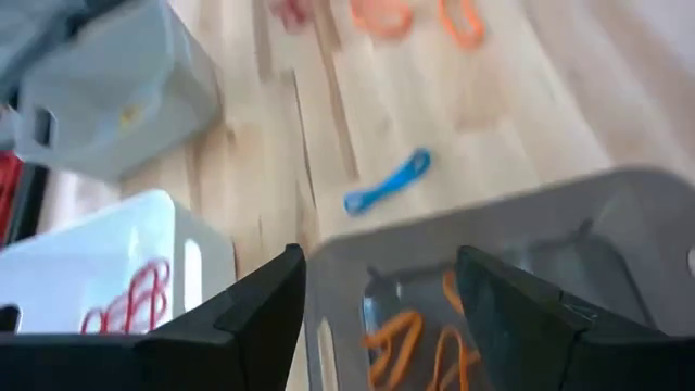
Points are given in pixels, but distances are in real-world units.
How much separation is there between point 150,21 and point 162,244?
258 millimetres

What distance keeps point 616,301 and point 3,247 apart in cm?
59.3

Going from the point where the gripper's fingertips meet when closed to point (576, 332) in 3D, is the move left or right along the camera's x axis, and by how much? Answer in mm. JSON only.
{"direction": "right", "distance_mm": 27}

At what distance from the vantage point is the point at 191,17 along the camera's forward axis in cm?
48.1

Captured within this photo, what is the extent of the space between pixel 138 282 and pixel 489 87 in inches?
14.40

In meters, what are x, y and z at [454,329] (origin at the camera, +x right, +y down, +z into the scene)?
(0.069, 0.087, 0.232)

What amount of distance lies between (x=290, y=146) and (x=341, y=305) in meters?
0.17

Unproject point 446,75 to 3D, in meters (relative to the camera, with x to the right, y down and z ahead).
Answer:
(0.086, -0.110, 0.314)

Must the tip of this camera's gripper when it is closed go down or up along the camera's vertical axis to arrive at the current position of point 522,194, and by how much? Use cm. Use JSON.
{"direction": "up", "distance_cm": 2.1}

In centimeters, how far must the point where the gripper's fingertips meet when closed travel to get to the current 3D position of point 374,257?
12.3

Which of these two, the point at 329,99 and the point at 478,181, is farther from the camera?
the point at 329,99

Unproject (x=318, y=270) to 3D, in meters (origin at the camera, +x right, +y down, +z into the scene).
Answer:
(-0.018, 0.041, 0.203)

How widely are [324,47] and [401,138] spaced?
0.15m

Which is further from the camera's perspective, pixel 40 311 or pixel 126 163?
pixel 126 163

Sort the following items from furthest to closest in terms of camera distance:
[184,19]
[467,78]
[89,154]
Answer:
1. [184,19]
2. [89,154]
3. [467,78]

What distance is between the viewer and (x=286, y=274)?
3.31 inches

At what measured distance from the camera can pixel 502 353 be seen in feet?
0.26

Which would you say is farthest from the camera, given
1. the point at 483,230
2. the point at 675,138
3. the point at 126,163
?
the point at 126,163

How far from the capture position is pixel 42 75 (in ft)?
1.31

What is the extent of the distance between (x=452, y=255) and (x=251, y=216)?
183 millimetres

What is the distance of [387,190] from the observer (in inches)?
11.42

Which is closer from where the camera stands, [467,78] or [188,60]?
[467,78]

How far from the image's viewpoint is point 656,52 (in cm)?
26.1

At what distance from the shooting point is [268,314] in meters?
0.07

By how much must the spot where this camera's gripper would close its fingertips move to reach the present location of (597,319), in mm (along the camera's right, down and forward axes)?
(34, 2, -48)

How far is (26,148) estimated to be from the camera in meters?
0.35

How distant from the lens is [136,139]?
36.4cm
